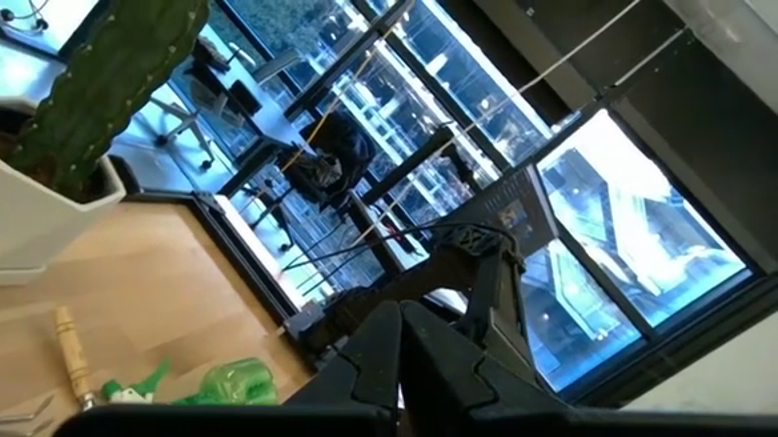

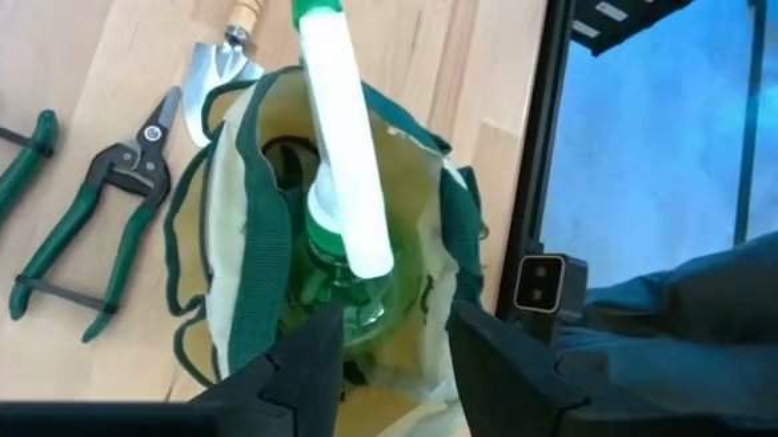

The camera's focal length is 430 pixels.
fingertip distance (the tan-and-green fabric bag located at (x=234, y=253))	0.09 meters
